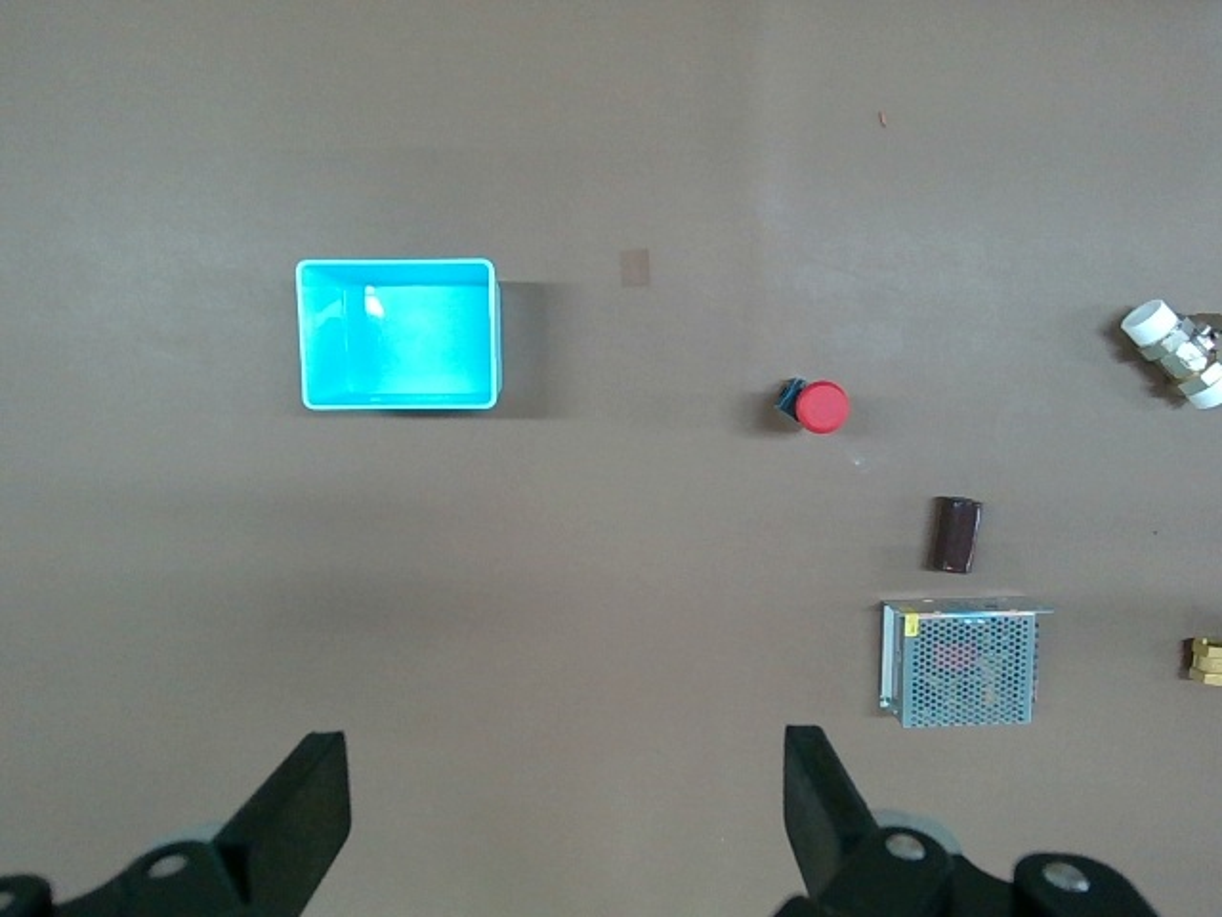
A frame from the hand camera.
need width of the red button 3.8 centimetres
